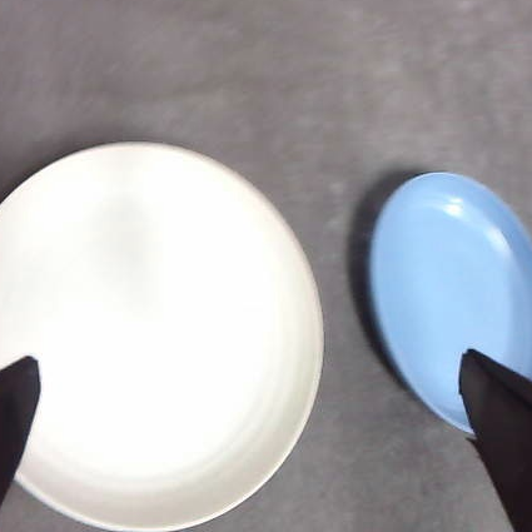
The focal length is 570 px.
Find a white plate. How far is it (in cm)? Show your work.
Position in the image: (139, 329)
Endpoints: (46, 168), (237, 504)
Apparent span = sqrt((237 - 46)^2 + (504 - 168)^2) = 386 px
Actual span: about 20.0 cm
Depth = focal length * actual span / apparent span = 570 * 20.0 / 386 = 29.5 cm
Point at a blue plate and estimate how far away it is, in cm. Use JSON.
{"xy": [461, 294], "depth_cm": 45.8}
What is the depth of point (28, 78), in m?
0.328
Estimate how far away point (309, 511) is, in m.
0.346
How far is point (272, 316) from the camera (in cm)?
35.9
